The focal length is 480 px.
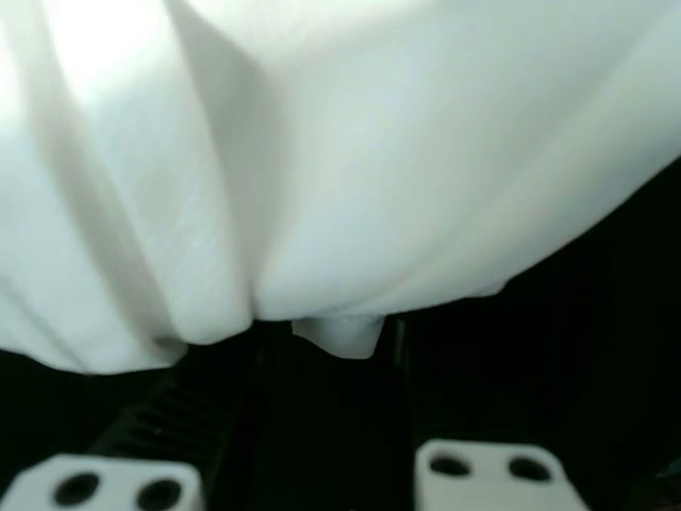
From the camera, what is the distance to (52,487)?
95 mm

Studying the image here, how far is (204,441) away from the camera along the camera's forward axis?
115mm

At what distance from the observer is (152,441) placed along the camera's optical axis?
0.11m

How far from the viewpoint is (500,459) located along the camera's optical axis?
0.10 metres

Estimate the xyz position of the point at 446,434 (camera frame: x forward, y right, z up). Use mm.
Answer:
(112, 27, -43)

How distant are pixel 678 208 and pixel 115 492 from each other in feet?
0.45

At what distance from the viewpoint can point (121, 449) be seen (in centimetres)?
11.1

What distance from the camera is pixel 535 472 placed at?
106 millimetres

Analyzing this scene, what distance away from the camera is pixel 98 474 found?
99 millimetres

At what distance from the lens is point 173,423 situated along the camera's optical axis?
119 millimetres

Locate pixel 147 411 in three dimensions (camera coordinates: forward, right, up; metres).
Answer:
(0.122, -0.045, -0.041)

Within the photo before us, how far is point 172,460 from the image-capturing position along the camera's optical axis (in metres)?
0.11

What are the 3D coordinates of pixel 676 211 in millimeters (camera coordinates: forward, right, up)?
(116, 83, 9)
